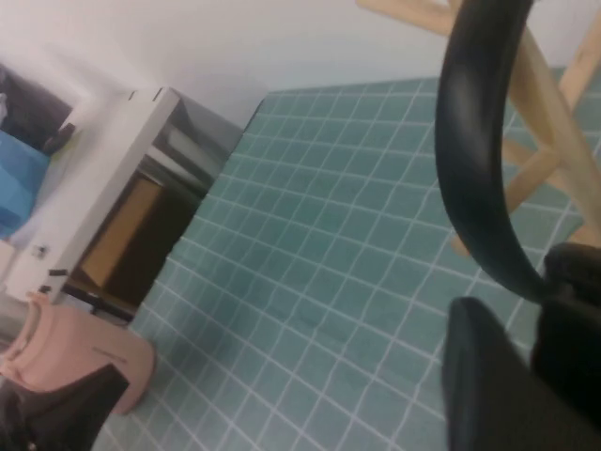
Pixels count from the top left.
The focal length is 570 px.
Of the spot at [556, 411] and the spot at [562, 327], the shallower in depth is the spot at [556, 411].
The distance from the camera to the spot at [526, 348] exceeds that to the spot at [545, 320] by 30.3 cm.
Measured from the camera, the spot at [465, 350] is 9.6 cm away.
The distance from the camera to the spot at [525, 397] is 7.6 cm.
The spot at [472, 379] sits 8.4 cm from the camera.
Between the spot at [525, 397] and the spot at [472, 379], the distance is 0.9 cm.
